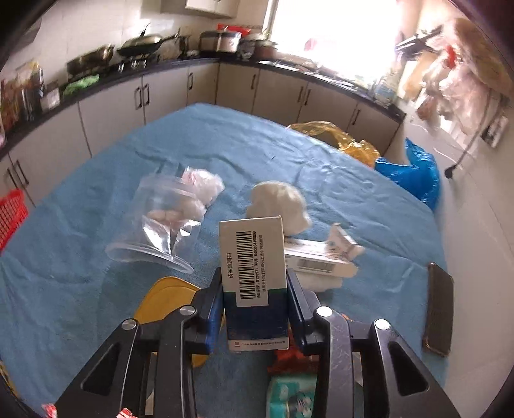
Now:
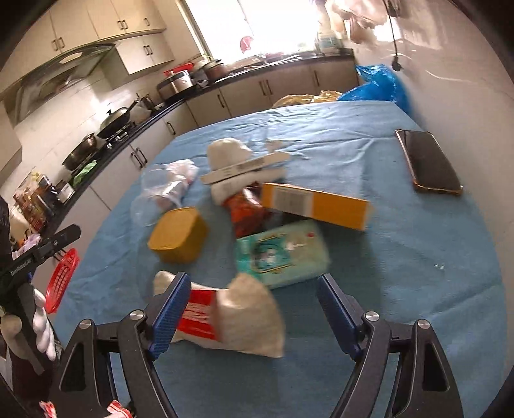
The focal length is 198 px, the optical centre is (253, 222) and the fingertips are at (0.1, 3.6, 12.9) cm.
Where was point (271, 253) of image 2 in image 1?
[307, 406]
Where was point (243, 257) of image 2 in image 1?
[278, 402]
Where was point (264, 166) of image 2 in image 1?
[332, 276]
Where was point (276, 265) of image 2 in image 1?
out of view
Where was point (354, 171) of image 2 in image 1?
[393, 308]
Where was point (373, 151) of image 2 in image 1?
[409, 284]
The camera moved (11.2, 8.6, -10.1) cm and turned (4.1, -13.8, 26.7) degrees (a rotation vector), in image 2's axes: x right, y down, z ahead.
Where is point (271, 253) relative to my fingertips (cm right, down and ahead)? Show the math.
Same point in image 1: (307, 406)
Lens distortion: too large to triangulate
Depth by eye ≈ 17.4 cm
Right of the camera = (x - centre x) * depth / focal length = (271 - 253) * 17.4 / 198 = 1.6 cm
Down from the camera = (y - centre y) * depth / focal length = (253 - 222) * 17.4 / 198 = 2.7 cm
Offset = (right, down, depth) - fingertips = (1.6, 2.7, 17.4) - (0.1, 3.6, 12.9) = (1.5, -0.9, 4.5) cm
Between the fingers? no
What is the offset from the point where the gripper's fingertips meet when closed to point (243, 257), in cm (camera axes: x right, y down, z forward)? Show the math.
Same point in image 1: (278, 402)
Lens distortion: too large to triangulate
Depth by eye ≈ 18.2 cm
Right of the camera = (x - centre x) * depth / focal length = (243 - 253) * 18.2 / 198 = -0.9 cm
Down from the camera = (y - centre y) * depth / focal length = (257 - 222) * 18.2 / 198 = 3.2 cm
Offset = (right, down, depth) - fingertips = (-0.9, 3.2, 18.2) - (0.1, 3.6, 12.9) = (-1.0, -0.4, 5.3) cm
Between the fingers? no
